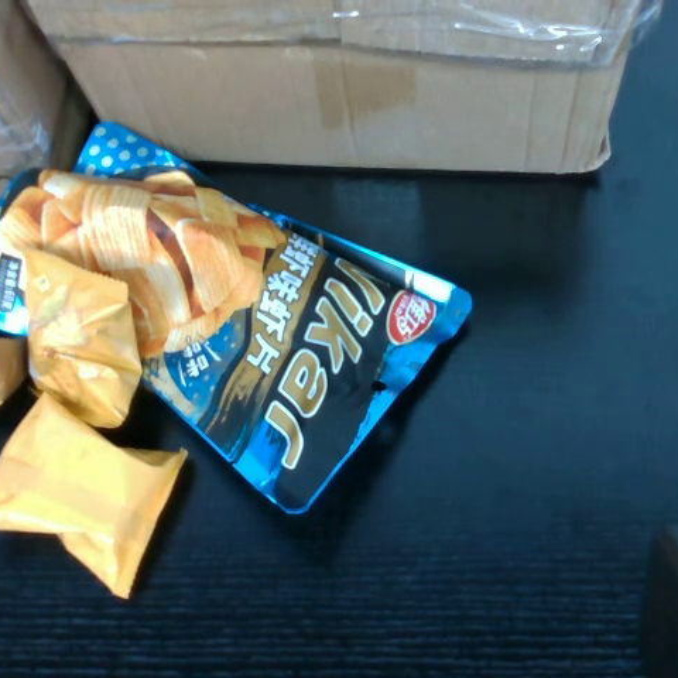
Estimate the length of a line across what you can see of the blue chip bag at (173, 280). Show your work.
Actual span ≈ 22.7 cm
Opposite edges: (12, 183), (387, 408)
Apparent span = sqrt((387 - 12)^2 + (408 - 183)^2) = 437 px
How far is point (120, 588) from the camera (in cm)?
39.0
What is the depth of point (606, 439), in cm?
41.1
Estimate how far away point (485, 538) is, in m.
0.394
